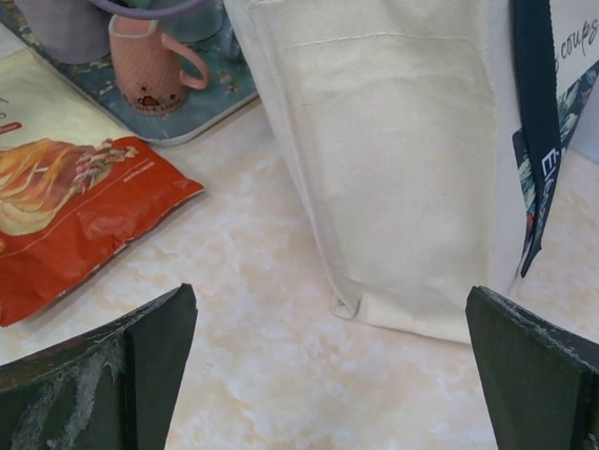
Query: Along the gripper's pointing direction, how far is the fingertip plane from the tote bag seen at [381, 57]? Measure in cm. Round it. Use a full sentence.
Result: In the pointing direction, the distance still to close between the jaws and the tote bag seen at [381, 57] is 17cm.
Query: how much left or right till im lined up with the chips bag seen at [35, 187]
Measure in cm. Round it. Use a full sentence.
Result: The left/right displacement of the chips bag seen at [35, 187] relative to the tool tip is 28cm left.
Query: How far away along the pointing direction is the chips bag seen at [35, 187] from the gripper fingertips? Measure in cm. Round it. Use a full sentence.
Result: Looking down the gripper's axis, the fingertips are behind the chips bag seen at [35, 187] by 22cm.
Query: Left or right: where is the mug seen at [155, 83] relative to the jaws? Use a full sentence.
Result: The side of the gripper that the mug seen at [155, 83] is on is the left.
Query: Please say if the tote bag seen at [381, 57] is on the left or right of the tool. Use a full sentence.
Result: Horizontally, the tote bag seen at [381, 57] is offset from the gripper to the right.
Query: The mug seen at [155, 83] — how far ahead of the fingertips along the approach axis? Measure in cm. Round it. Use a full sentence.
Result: The forward offset of the mug seen at [155, 83] from the gripper's fingertips along the tool axis is 34cm.
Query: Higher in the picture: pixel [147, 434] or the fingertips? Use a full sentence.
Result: The fingertips are higher in the picture.
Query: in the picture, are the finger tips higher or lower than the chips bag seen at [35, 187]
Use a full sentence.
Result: The finger tips are lower in the picture.
